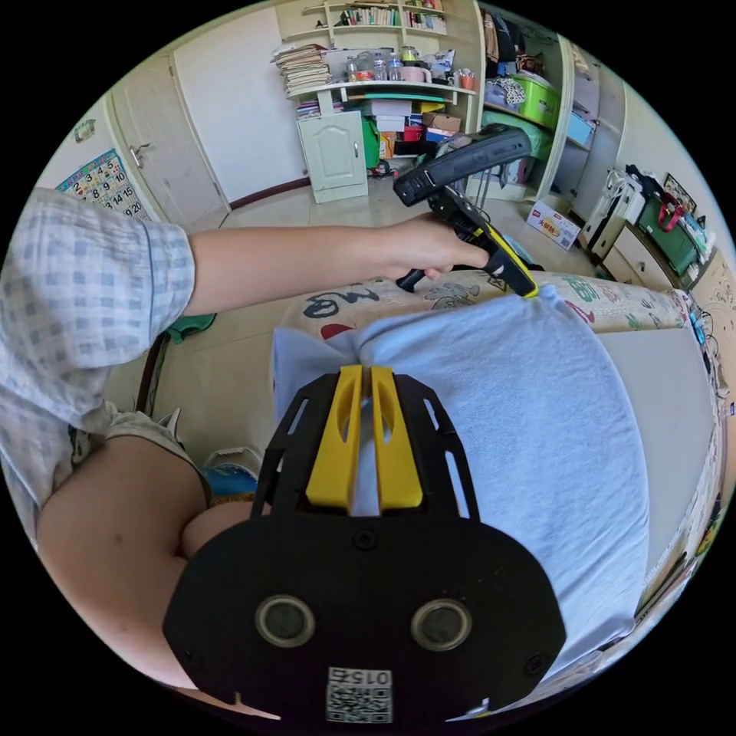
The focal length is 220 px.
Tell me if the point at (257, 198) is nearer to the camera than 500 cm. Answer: yep
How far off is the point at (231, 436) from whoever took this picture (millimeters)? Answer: The camera is 856 mm from the point at (231, 436).
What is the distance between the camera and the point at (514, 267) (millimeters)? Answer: I'd say 221 mm.
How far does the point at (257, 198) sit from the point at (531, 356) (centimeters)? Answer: The distance is about 339 cm.
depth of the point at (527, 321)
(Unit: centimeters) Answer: 24 cm or so.
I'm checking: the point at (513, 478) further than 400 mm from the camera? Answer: nope
